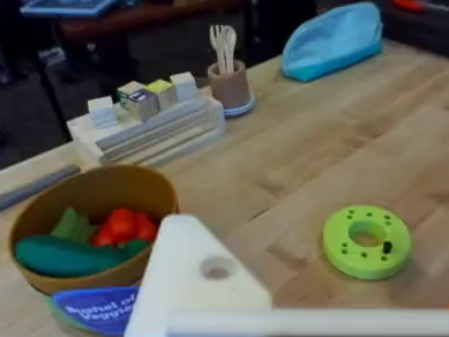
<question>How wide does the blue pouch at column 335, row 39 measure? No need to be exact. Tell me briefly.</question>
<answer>To fit around the blue pouch at column 335, row 39, the fingers should spread 10 centimeters.</answer>
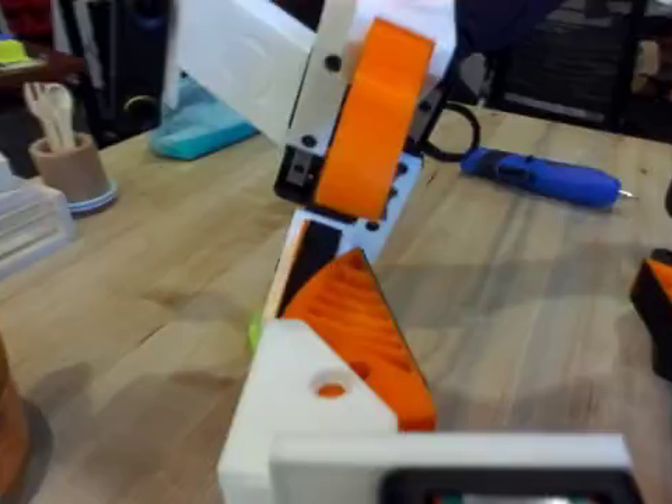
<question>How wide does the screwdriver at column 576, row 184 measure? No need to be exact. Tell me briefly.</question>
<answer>To fit around the screwdriver at column 576, row 184, the fingers should spread 4 centimeters.</answer>
